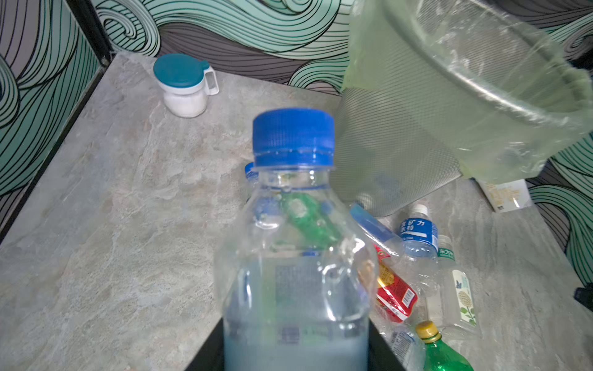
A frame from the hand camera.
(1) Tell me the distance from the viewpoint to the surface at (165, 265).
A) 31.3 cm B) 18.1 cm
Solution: A) 31.3 cm
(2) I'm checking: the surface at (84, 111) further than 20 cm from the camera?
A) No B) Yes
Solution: B) Yes
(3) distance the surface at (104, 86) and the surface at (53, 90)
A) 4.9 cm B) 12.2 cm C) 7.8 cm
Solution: C) 7.8 cm
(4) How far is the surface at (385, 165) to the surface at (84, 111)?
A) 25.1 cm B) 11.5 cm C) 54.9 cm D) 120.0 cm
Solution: C) 54.9 cm
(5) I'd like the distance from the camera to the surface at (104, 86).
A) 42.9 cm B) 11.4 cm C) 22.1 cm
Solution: A) 42.9 cm
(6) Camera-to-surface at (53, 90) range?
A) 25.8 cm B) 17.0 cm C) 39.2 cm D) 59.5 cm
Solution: C) 39.2 cm
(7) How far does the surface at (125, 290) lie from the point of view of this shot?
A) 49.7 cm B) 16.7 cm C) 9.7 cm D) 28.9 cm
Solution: D) 28.9 cm
